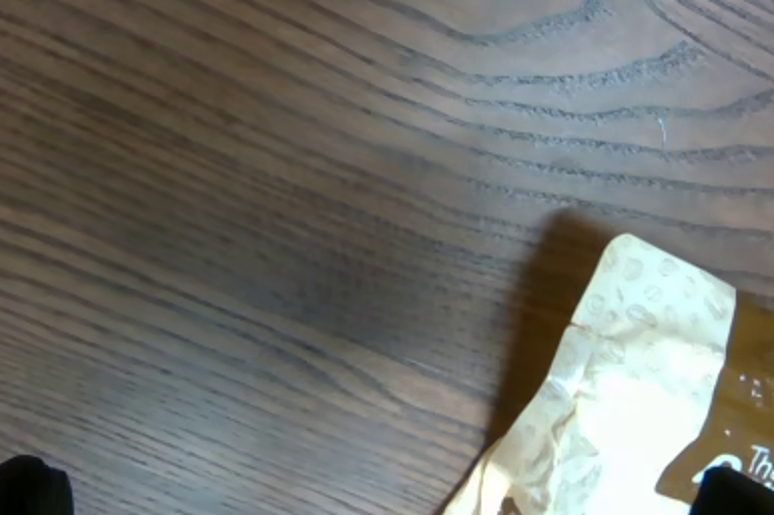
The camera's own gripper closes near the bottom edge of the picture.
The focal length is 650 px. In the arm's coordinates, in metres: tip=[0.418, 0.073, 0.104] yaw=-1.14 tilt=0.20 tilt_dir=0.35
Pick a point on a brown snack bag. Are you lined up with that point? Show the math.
Brown snack bag: at (694, 385)
Going straight down, the gripper lands at: (364, 284)
Offset right in the image ≈ 0.088 m
Offset up in the image ≈ -0.016 m
Image right, in the arm's axes = (cos(yaw), sin(yaw)) = (cos(-1.14), sin(-1.14)) = (0.418, -0.909)
Image up, in the arm's axes = (-sin(yaw), cos(yaw)) = (0.909, 0.418)
Move = offset right * image right + offset up * image up = 0.088 * (0.418, -0.909) + (-0.016) * (0.909, 0.418) = (0.022, -0.087) m
Target = tip + move = (0.418, 0.073) + (0.022, -0.087) = (0.440, -0.014) m
Distance to move = sqrt(0.022^2 + (-0.087)^2) = 0.090 m
Lined up (within 0.02 m)? 0.090 >= 0.02, so no
